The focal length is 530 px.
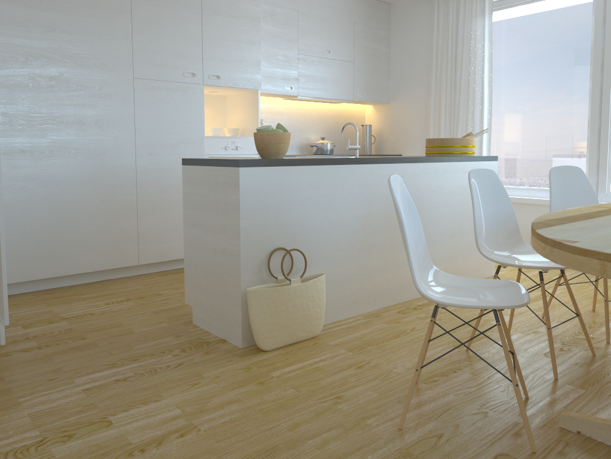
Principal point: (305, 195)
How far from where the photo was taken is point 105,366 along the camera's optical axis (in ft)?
8.03

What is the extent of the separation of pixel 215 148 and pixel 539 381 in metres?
3.15

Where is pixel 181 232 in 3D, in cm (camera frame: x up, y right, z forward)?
(-30, -103, 439)

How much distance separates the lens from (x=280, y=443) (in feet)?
5.88

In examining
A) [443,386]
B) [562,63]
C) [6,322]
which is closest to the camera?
[443,386]

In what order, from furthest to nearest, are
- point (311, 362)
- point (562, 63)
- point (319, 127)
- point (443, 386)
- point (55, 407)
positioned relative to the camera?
point (319, 127)
point (562, 63)
point (311, 362)
point (443, 386)
point (55, 407)

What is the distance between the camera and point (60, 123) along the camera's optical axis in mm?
3728

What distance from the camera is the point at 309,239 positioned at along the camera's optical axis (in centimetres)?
292

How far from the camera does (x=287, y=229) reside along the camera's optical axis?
2.81 m

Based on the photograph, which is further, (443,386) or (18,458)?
(443,386)

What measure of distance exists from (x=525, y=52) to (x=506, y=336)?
3.80 m

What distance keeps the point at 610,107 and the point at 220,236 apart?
11.9 feet

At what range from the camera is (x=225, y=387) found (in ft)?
7.29

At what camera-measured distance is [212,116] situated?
5167mm

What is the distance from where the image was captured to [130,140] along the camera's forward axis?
4062 millimetres

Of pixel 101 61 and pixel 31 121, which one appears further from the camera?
pixel 101 61

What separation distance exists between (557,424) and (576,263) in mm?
807

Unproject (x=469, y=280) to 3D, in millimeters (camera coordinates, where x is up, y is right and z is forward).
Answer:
(-339, 666, 2139)

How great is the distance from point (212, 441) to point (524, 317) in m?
2.11

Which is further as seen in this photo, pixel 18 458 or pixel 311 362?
pixel 311 362

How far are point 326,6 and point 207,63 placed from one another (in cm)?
174

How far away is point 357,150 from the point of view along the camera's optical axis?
3192 millimetres

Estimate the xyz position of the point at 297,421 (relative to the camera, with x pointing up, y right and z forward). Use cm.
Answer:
(-83, -3, 194)
